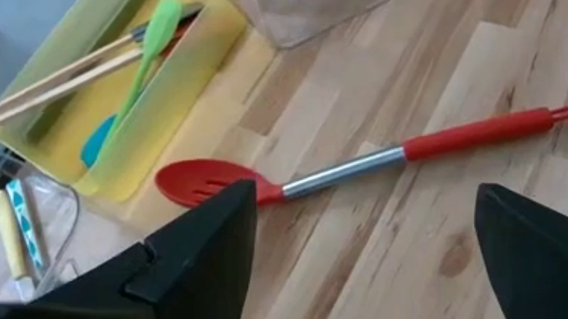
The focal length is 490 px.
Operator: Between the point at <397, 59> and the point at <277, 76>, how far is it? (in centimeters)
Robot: approximately 12.0 cm
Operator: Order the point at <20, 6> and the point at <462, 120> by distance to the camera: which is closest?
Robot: the point at <462, 120>
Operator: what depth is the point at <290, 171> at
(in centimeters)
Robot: approximately 43.6 cm
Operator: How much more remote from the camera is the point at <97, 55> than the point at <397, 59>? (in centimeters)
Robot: approximately 8.7 cm
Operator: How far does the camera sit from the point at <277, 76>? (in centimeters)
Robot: approximately 48.7 cm
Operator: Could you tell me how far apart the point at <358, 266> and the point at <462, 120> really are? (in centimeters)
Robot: approximately 14.5 cm
